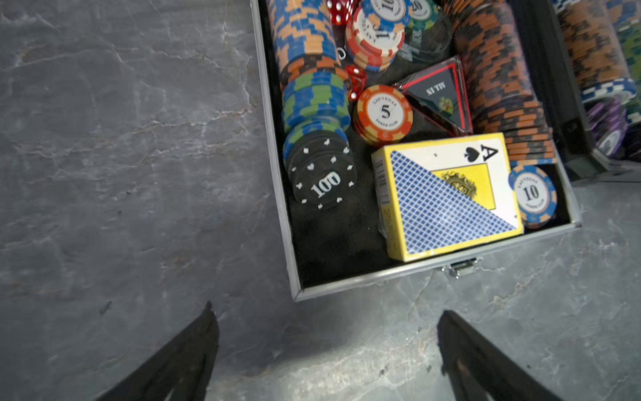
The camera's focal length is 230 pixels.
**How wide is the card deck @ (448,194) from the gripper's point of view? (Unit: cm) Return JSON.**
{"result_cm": 9.1}

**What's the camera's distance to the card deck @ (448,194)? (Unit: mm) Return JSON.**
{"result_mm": 139}

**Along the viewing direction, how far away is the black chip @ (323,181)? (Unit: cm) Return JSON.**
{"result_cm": 12.7}

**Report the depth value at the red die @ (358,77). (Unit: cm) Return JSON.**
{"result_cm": 14.8}

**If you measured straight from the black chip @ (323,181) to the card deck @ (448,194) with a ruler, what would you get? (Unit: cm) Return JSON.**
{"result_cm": 7.8}

